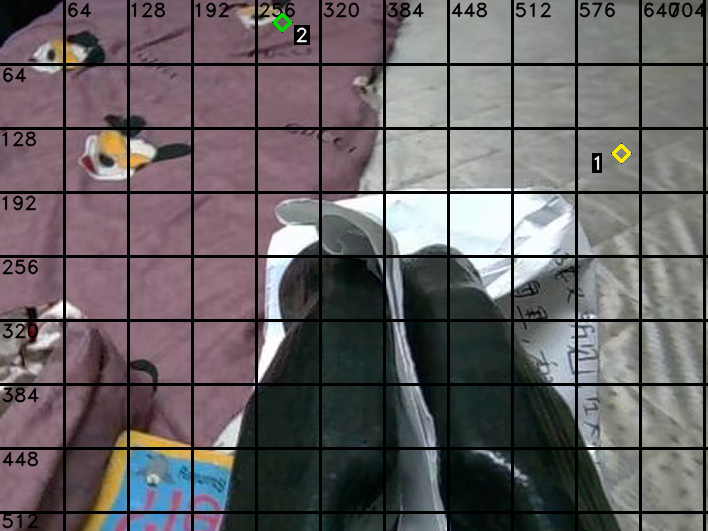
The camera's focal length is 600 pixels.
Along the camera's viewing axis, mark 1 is 80.3 centimetres out.
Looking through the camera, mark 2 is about 100.0 centimetres away.
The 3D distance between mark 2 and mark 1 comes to 57.9 centimetres.
